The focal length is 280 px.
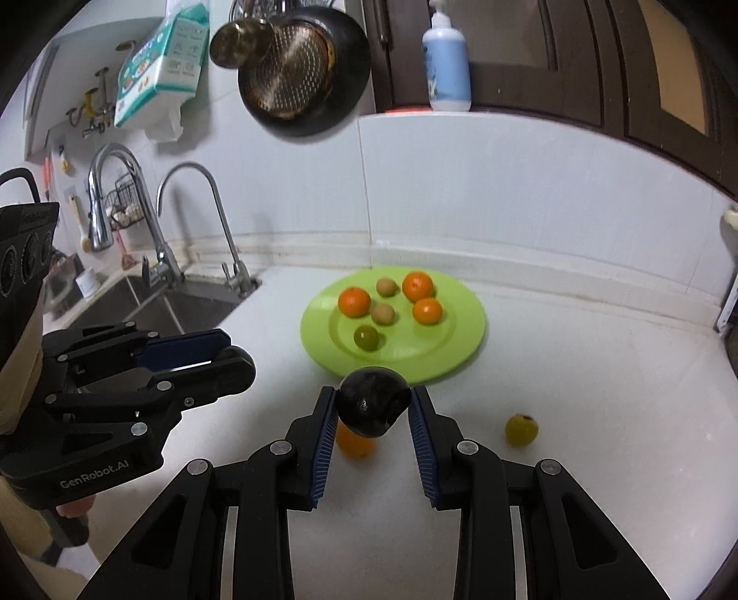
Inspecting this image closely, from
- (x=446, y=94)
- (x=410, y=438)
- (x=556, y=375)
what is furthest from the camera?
(x=446, y=94)

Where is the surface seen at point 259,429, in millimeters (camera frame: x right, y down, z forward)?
(-110, 110, 248)

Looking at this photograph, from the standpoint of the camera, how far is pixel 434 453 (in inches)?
2.97

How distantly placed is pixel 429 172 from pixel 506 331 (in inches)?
9.23

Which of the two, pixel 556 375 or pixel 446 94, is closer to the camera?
pixel 556 375

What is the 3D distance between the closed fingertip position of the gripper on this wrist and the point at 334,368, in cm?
15.9

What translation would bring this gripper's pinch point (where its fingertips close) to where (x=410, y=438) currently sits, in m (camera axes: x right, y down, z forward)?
(0.032, 0.068, 0.100)

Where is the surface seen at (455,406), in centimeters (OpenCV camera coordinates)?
(7.7, 8.3, 25.0)

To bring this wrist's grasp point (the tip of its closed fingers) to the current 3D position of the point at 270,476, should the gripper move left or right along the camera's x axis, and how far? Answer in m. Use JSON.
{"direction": "left", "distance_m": 0.028}

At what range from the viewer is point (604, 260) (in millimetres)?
317

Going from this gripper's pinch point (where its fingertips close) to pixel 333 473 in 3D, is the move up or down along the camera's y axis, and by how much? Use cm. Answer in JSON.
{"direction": "down", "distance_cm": 9.2}

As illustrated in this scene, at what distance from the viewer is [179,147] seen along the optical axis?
44.6 centimetres

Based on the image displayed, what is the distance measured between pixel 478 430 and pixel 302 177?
0.435 meters

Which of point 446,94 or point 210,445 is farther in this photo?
point 446,94

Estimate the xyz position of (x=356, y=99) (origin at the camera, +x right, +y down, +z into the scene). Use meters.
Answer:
(-0.022, -0.296, 0.306)

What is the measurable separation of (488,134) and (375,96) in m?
0.195

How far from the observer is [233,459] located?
0.220 metres

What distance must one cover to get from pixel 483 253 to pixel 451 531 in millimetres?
357

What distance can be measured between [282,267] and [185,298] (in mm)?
236

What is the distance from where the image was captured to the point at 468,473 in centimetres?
6.9

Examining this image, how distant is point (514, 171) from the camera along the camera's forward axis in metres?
0.306

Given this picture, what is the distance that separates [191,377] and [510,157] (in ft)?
1.309

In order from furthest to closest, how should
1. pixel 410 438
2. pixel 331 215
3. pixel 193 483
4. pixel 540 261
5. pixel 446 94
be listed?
pixel 331 215, pixel 540 261, pixel 446 94, pixel 410 438, pixel 193 483

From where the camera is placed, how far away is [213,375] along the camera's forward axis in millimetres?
114

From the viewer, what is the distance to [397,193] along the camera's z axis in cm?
38.7

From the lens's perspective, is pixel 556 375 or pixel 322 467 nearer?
pixel 322 467

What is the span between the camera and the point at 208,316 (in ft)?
1.466
